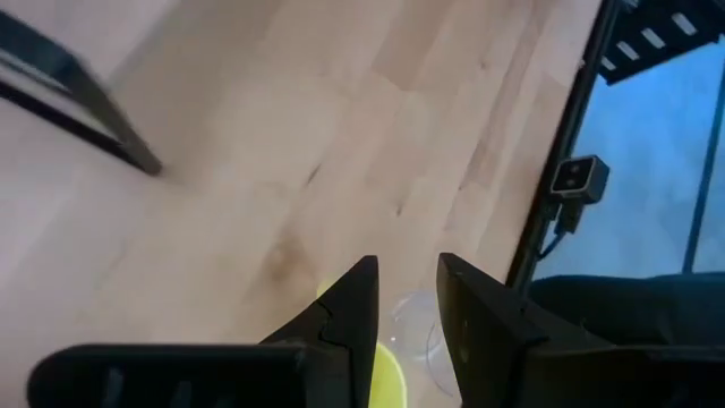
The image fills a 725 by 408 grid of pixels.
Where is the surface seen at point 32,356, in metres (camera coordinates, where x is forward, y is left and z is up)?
(0.235, 0.216, -0.096)

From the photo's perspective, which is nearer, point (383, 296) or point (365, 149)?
point (383, 296)

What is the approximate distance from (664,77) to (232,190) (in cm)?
280.4

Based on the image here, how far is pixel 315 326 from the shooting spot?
0.063 meters

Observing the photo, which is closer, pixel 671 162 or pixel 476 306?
pixel 476 306

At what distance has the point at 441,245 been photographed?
361 mm

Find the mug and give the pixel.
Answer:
(387,380)

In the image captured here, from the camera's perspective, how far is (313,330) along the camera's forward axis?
62 mm

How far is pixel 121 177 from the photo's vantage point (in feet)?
0.871

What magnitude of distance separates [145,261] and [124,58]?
15.4 cm

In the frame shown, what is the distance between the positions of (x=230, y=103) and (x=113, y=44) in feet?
0.298

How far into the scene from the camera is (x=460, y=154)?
382 mm

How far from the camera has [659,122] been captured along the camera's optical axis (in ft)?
6.963

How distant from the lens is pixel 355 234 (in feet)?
1.074

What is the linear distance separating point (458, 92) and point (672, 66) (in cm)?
269.0

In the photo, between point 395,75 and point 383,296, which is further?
point 395,75

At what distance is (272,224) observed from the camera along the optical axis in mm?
301

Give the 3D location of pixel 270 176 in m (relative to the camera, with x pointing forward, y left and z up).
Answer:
(0.305, 0.079, 0.027)
